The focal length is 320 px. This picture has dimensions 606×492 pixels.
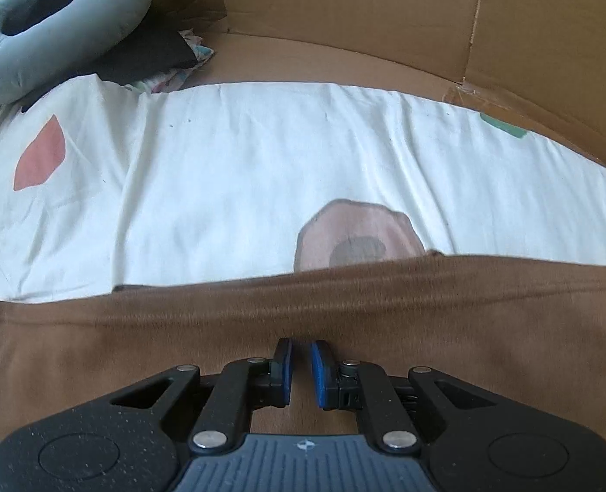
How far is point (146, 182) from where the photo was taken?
0.20 m

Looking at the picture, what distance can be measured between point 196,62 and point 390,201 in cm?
26.6

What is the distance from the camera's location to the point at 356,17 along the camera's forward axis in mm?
232

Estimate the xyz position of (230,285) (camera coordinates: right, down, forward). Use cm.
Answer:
(-3.6, 1.9, 15.5)

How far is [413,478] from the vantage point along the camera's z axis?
40 mm

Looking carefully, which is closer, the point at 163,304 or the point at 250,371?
the point at 250,371

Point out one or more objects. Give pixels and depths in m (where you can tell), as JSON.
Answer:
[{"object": "sheet", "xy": [268, 149], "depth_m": 0.193}, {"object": "brown garment", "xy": [138, 344], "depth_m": 0.151}, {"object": "grey ring cushion", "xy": [29, 32]}]

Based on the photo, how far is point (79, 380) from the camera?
0.15 metres

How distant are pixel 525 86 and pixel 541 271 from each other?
158 millimetres

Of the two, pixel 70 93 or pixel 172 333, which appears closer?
pixel 172 333

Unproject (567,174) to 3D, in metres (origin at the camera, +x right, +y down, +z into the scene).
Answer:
(0.172, -0.052, 0.154)

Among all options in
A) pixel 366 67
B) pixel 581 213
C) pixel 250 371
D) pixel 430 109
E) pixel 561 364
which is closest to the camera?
pixel 250 371

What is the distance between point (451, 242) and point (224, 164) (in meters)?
0.14

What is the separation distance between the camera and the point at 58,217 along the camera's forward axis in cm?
19.7

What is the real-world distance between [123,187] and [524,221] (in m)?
0.26

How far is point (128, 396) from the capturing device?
0.196 feet

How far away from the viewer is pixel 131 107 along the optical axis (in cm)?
24.2

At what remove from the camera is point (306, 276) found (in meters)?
0.15
